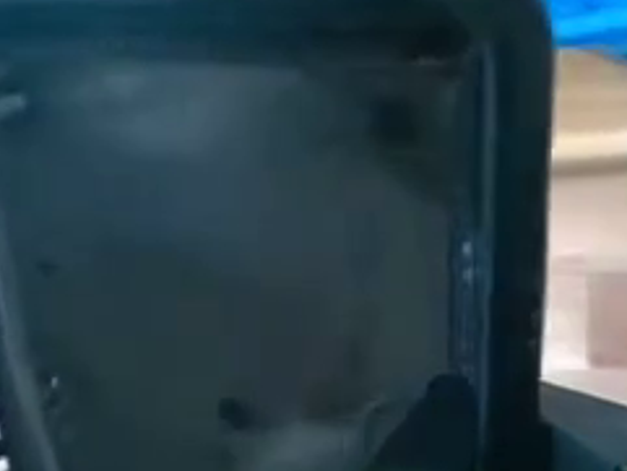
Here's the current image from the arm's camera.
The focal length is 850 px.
[request] Quick one: depth of the point at <165, 269>? Roughly is fine.
[reply] Approx. 0.16 m.
[request] Which is closest to the camera between the point at <97, 225> and the point at <498, 71>?
[reply] The point at <498, 71>.
[request] which of the point at <175, 383> and the point at <578, 428> does the camera see from farther away
[reply] The point at <175, 383>.
[request] From this vantage point, how far off is the point at <519, 152>? Roughly is fine.
[reply] Approx. 0.07 m.
